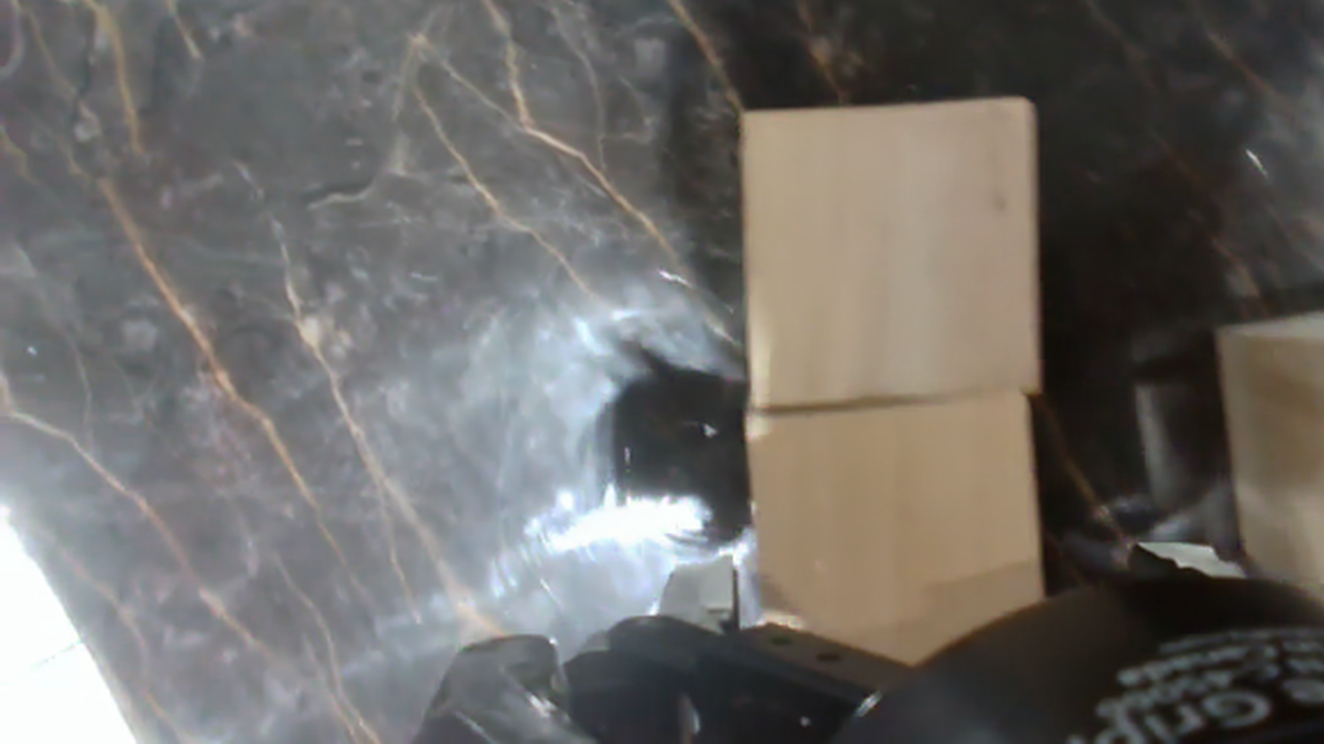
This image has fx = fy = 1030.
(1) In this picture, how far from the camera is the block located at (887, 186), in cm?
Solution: 20.8
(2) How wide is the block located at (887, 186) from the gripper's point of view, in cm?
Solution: 5.9
